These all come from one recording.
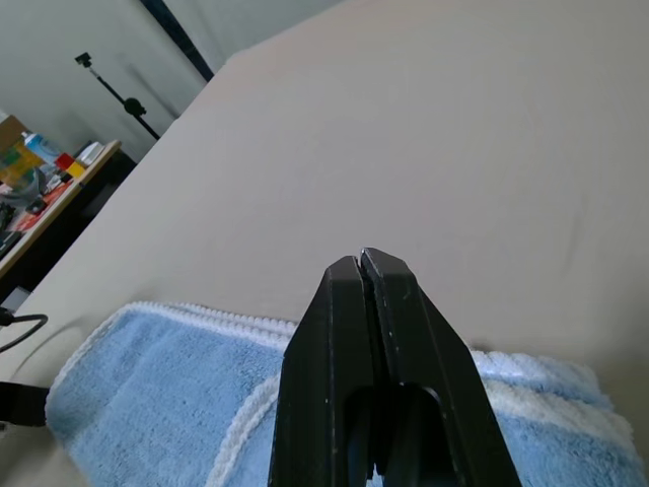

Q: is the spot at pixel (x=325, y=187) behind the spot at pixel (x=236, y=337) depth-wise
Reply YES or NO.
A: YES
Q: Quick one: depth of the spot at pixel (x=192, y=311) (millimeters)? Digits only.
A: 292
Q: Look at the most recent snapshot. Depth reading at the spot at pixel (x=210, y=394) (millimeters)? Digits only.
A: 220
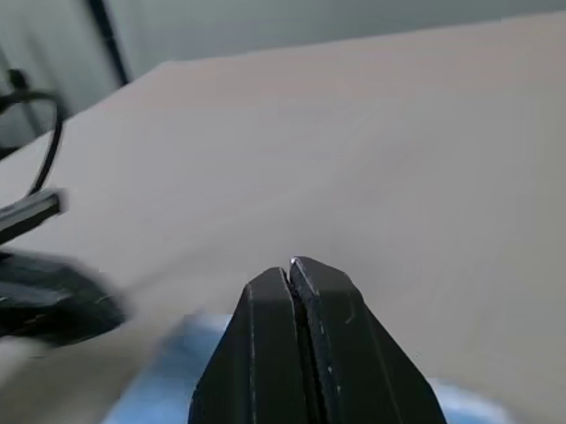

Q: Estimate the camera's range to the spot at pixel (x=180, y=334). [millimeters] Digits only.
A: 265
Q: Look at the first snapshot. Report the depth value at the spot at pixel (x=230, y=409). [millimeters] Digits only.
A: 205
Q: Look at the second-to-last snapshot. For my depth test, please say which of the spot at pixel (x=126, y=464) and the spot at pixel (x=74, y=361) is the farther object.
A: spot at pixel (x=74, y=361)
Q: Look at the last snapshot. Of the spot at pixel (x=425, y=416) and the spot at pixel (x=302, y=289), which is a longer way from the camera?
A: spot at pixel (x=302, y=289)
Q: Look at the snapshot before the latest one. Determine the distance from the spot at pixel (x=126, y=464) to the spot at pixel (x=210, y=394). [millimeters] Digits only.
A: 66
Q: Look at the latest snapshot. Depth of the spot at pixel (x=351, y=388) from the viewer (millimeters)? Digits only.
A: 63
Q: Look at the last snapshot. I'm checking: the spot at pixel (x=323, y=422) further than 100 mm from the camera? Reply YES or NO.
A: NO
